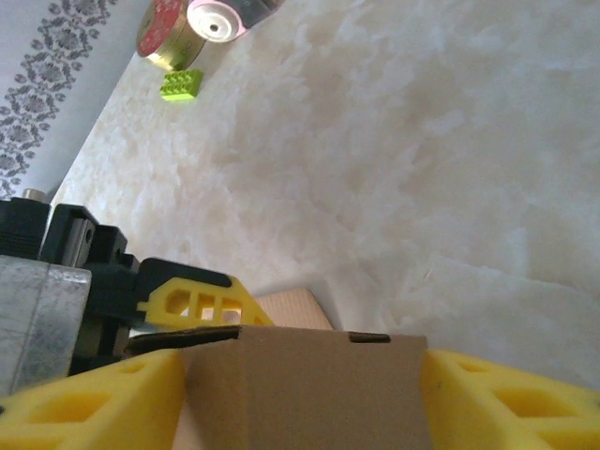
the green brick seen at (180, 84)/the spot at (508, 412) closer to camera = the spot at (508, 412)
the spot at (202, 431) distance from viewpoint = 8.9 cm
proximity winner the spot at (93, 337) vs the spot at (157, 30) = the spot at (93, 337)
